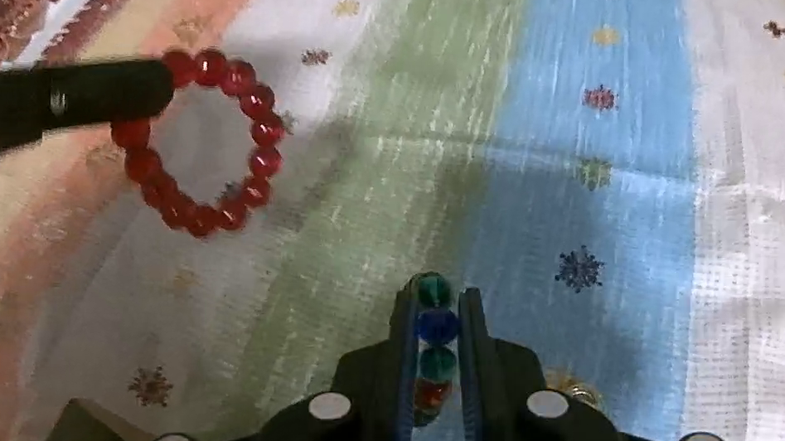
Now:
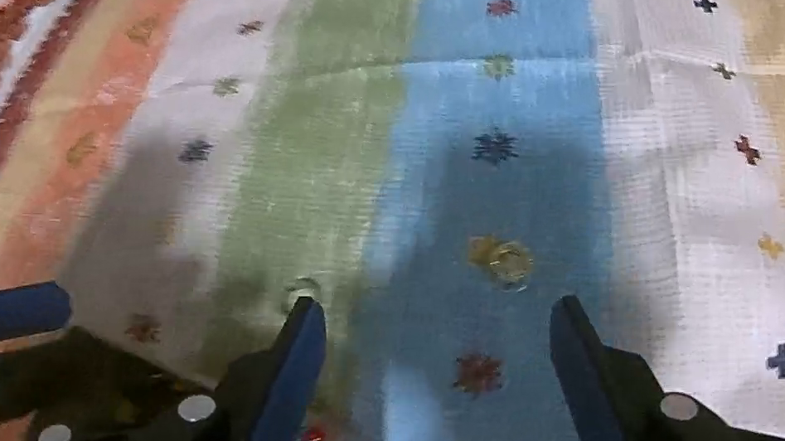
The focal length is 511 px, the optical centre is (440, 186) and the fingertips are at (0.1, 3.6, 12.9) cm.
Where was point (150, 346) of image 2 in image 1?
[154, 412]
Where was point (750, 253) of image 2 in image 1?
out of view
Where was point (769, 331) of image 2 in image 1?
out of view
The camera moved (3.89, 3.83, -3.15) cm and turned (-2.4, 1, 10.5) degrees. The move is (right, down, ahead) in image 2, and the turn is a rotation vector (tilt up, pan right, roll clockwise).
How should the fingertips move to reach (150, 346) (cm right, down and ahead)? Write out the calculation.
Match in image 1: (154, 412)
Lens distortion: too large to triangulate
Depth ≈ 24.0 cm
Right of the camera ≈ -16.1 cm
Down from the camera ≈ 8.9 cm
Offset = (right, down, depth) − fingertips = (-16.1, 8.9, 24.0) − (0.1, 3.6, 12.9) = (-16.2, 5.3, 11.1) cm
Is that point where the fingertips would close? no
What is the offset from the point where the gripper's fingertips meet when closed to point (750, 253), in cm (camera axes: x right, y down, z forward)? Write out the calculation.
Match in image 1: out of view, so can't triangulate
Depth ≈ 21.2 cm
Right of the camera ≈ 15.0 cm
Down from the camera ≈ 3.2 cm
Offset = (right, down, depth) − fingertips = (15.0, 3.2, 21.2) − (0.1, 3.6, 12.9) = (14.9, -0.4, 8.3) cm
Is that point where the fingertips would close? no
